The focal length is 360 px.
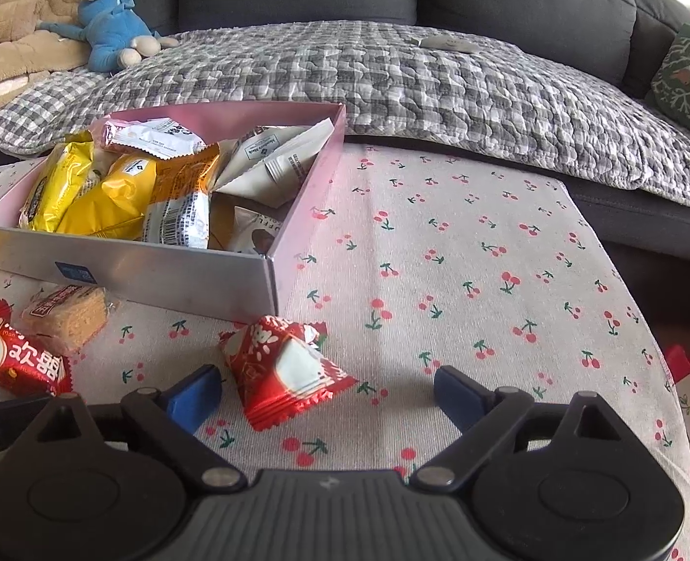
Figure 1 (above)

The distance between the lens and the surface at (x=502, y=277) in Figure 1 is 20.8 centimeters.
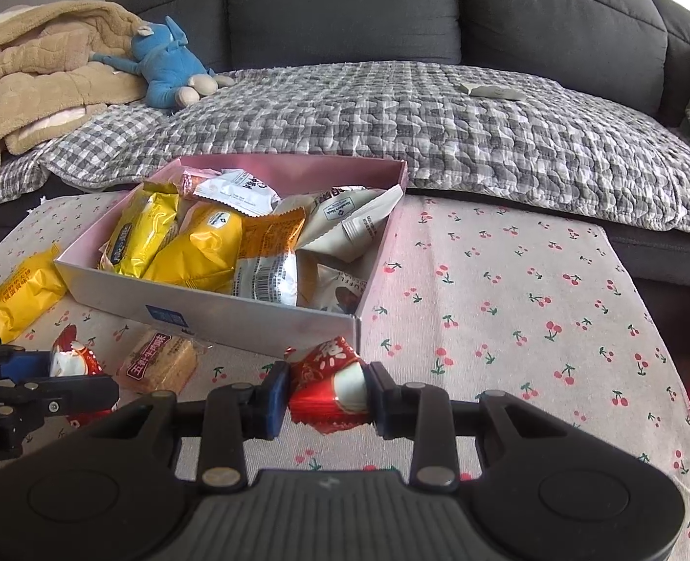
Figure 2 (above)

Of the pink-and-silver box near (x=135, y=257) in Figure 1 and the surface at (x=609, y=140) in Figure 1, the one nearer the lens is the pink-and-silver box near (x=135, y=257) in Figure 1.
